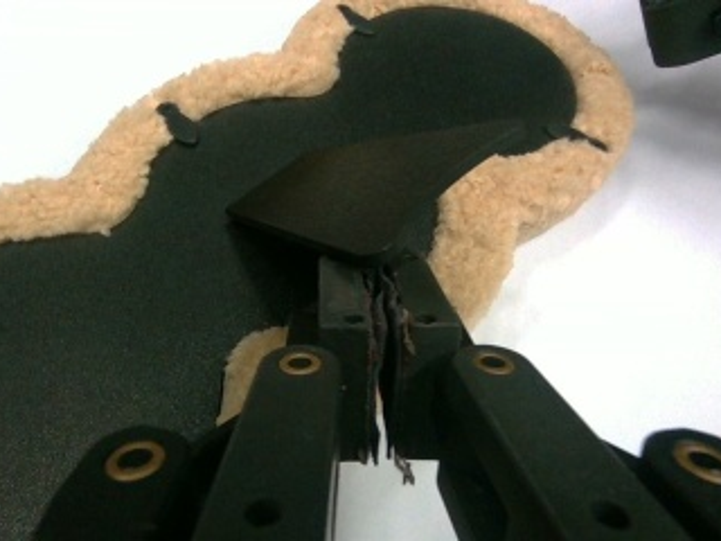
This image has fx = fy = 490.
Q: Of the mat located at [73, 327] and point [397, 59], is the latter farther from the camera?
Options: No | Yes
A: Yes
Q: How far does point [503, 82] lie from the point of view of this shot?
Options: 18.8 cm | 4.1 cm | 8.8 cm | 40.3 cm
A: 18.8 cm
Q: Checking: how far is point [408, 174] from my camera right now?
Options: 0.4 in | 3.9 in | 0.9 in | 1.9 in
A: 3.9 in
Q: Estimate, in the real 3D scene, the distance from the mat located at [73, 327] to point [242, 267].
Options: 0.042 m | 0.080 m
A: 0.042 m
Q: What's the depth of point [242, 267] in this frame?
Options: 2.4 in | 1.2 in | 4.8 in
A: 4.8 in
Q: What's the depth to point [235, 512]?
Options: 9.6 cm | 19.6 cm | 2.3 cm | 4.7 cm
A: 4.7 cm
